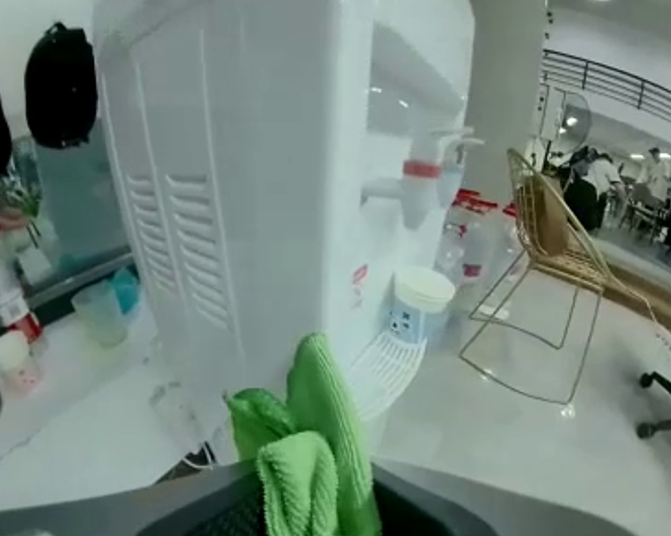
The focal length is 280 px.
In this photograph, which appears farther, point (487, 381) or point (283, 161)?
point (487, 381)

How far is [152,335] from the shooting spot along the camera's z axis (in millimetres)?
445

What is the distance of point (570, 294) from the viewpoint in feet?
4.909

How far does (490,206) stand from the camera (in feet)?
3.648

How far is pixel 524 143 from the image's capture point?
1277mm

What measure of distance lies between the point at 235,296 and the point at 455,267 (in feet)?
2.715

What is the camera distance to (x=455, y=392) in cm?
84.2

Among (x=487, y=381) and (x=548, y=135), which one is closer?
(x=487, y=381)

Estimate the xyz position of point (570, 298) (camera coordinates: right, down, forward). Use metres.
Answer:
(1.458, 0.129, 1.456)

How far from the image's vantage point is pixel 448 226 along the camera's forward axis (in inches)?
34.71

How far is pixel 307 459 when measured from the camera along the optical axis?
2.97 inches

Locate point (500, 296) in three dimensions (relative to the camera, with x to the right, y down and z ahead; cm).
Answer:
(82.0, 11.9, 128.6)

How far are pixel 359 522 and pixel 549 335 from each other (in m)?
1.492

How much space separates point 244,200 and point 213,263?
6.0 centimetres

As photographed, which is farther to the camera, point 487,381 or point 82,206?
point 487,381

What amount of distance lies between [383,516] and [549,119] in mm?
2650

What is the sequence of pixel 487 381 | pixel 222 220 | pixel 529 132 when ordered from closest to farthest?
pixel 222 220
pixel 487 381
pixel 529 132

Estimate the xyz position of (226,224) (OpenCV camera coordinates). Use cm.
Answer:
(-6.6, -2.8, 16.5)

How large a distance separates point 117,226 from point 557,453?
1.499m

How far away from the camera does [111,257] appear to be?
62.4cm

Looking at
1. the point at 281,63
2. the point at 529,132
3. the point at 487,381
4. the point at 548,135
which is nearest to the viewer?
the point at 281,63

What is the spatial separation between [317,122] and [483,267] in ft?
4.199

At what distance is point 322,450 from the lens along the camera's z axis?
0.263ft
